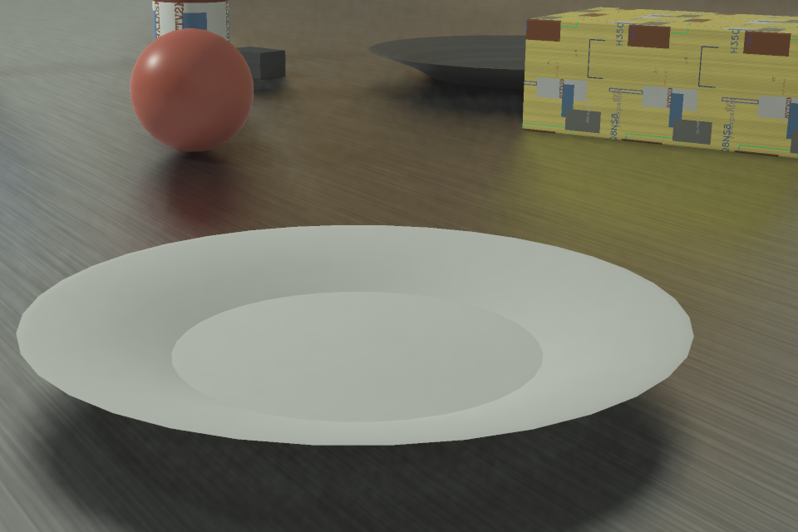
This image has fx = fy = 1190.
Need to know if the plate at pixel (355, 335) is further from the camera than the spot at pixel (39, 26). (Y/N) N.
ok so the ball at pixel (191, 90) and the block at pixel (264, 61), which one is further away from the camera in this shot It's the block.
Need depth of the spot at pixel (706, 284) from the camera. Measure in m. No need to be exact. The spot at pixel (706, 284) sits about 0.43 m away.
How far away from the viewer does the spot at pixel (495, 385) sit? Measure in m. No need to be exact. Looks like 0.33 m.
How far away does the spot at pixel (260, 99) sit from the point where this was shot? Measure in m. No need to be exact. Depth: 0.85 m.
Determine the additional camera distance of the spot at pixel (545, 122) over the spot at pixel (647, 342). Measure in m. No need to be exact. My estimate is 0.40 m.
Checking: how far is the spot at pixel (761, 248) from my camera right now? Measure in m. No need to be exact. Looks like 0.48 m.
